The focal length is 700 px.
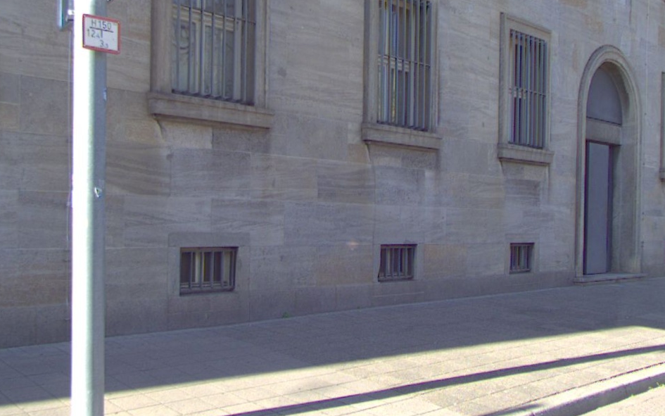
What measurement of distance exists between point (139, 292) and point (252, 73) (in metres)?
2.93

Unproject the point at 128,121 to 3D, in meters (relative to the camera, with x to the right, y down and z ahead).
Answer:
(-2.18, -0.89, 7.37)

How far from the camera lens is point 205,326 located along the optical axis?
784cm

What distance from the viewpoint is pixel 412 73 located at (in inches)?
412

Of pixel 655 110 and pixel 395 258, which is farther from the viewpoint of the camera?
pixel 655 110

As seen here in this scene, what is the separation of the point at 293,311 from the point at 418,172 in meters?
3.07

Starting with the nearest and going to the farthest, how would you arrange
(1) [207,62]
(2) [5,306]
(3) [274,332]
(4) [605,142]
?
(2) [5,306]
(3) [274,332]
(1) [207,62]
(4) [605,142]

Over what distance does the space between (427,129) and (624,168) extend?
24.2 feet

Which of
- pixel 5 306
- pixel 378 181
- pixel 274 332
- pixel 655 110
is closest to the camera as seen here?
pixel 5 306

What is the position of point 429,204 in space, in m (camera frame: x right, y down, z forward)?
(1.48, -0.05, 10.84)

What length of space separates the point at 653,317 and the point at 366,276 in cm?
406

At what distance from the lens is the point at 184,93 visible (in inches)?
320

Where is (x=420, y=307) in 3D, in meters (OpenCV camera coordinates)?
(1.22, 1.35, 9.93)

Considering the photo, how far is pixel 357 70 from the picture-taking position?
9773 mm

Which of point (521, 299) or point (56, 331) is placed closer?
point (56, 331)

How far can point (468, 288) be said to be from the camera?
37.7 ft

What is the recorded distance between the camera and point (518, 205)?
1256cm

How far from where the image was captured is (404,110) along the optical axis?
36.0 feet

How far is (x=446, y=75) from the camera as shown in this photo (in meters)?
11.2

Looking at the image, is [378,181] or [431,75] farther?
[431,75]

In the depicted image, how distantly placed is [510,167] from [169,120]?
22.3 ft

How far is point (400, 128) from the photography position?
10220 mm

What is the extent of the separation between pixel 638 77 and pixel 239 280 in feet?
36.8
